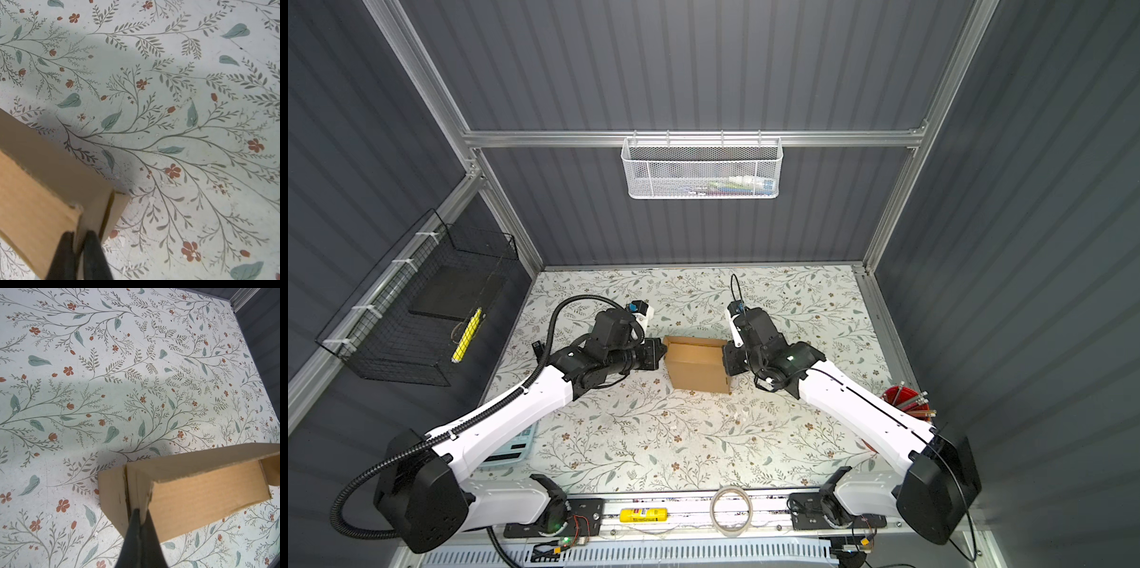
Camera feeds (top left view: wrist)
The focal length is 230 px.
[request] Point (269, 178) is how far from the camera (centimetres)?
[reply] 28.7
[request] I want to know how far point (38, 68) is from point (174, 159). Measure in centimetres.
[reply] 21.6
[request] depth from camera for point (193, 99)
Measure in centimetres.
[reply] 30.0
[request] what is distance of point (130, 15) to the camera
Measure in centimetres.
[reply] 31.9
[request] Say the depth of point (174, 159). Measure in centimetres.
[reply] 28.6
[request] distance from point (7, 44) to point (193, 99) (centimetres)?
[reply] 27.9
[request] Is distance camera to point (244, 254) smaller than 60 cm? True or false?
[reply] True.
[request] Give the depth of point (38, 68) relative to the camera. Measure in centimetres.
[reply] 30.1
